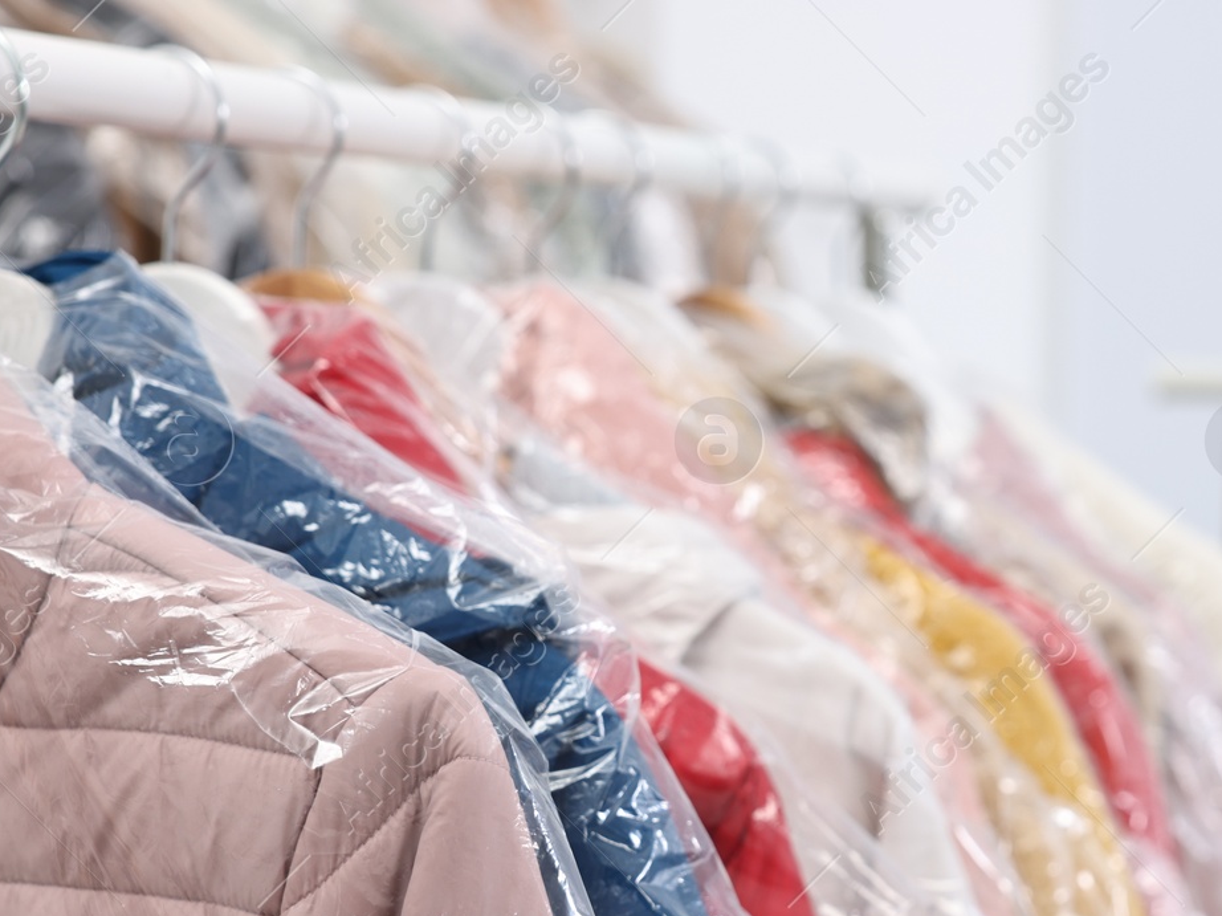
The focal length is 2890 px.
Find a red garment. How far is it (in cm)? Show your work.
Location: (1033, 625)
Opposite edges: (811, 428), (1172, 858)
Span in pixels = √((1172 − 811)² + (858 − 428)²) = 561 px
Real span ≈ 33.9 cm
Distance = focal length × real span ÷ span in pixels = 2890 × 33.9 ÷ 561 = 174.6 cm
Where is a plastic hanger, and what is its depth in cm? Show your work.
Location: (192, 279)
Opposite edges: (179, 45), (239, 406)
Span in pixels = √((239 − 179)² + (406 − 45)²) = 366 px
Real span ≈ 19.1 cm
Distance = focal length × real span ÷ span in pixels = 2890 × 19.1 ÷ 366 = 150.8 cm
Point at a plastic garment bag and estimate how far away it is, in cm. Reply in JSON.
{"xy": [1144, 830], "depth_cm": 175.7}
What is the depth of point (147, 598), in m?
1.287
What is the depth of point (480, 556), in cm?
135.2
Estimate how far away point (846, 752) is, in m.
1.515
